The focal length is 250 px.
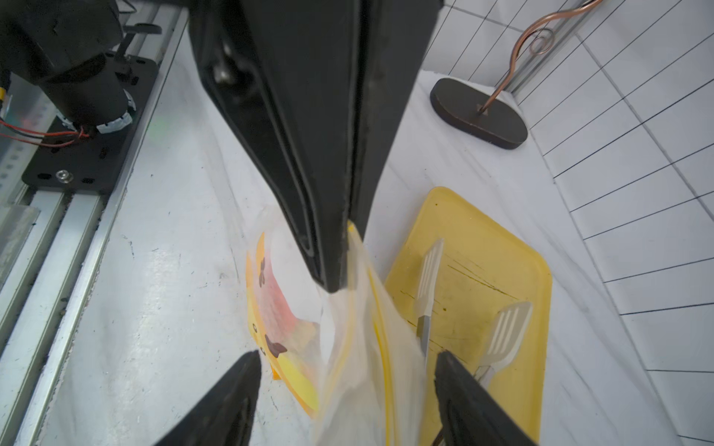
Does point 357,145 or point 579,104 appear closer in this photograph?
point 357,145

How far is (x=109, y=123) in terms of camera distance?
10.75 inches

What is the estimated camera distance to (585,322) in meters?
0.377

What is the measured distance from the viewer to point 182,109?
32.9 cm

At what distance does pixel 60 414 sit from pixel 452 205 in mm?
464

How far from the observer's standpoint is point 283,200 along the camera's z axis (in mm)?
79

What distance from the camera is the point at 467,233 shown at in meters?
0.378

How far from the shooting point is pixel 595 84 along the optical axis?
487mm

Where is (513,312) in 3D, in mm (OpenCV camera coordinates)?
(202, 100, 302)

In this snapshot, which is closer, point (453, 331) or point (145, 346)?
point (145, 346)

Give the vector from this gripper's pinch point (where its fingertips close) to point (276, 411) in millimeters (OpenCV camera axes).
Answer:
(-64, 110, 132)

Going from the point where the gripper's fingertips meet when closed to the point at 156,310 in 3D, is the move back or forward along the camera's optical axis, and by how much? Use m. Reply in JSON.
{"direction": "forward", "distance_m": 0.138}

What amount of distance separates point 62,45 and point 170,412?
0.937 ft

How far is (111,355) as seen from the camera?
21.1 cm

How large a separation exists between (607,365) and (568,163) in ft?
1.160

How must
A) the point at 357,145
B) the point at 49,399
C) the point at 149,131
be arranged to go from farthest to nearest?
the point at 149,131
the point at 49,399
the point at 357,145

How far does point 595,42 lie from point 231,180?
720 millimetres

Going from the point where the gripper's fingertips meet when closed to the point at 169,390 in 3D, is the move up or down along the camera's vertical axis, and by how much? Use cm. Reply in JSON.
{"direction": "down", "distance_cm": 8.2}

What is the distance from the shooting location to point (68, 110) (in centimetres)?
25.0

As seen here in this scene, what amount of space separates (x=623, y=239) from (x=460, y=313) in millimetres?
357

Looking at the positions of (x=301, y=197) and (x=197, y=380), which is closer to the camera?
(x=301, y=197)

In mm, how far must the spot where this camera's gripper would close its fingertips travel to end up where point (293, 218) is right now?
57

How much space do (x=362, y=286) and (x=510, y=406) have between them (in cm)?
32.3

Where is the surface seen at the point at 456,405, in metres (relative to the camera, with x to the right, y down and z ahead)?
(0.033, 0.050, 0.074)

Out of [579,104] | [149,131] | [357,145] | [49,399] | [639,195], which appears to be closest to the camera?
[357,145]

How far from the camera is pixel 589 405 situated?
0.321 meters

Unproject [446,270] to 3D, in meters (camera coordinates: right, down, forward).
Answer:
(0.137, 0.060, 0.341)
